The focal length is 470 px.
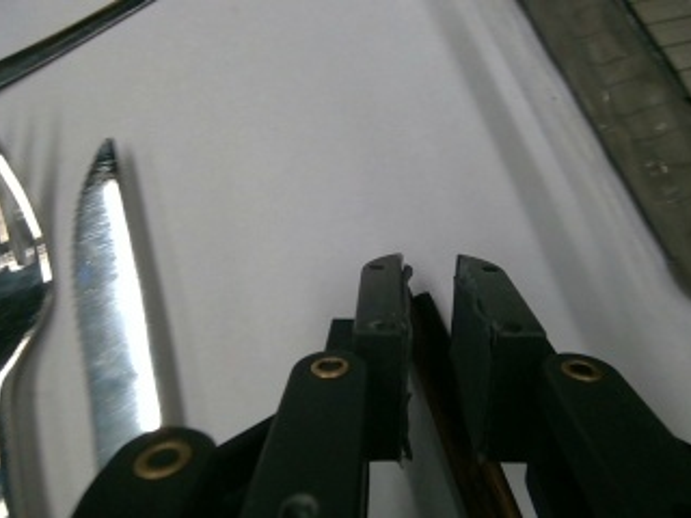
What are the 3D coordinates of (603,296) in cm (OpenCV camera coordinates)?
(6.4, 0.9, 11.1)

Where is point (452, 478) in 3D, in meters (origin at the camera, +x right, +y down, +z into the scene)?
(0.020, 0.041, 0.086)

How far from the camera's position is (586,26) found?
0.120 metres

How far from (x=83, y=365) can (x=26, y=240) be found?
0.035 meters

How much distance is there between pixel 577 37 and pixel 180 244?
120mm

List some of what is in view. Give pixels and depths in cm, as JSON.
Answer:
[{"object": "knife", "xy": [115, 324], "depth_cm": 10.8}, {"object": "dark brown chopstick", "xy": [432, 378], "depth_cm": 8.8}]

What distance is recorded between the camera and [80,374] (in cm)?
10.7

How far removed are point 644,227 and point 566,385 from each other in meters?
0.081

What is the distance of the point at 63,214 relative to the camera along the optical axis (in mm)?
123

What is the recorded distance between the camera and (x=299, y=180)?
12.5 cm

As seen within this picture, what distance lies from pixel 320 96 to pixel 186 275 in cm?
6.3

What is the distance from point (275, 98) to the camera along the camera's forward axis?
0.136 metres

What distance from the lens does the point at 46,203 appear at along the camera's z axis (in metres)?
0.123

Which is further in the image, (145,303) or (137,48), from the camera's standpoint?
(137,48)

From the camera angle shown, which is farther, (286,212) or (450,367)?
(286,212)

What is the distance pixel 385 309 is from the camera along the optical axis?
0.074m

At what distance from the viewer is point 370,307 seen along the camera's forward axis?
0.246 feet

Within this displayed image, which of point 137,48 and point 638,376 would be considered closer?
point 638,376
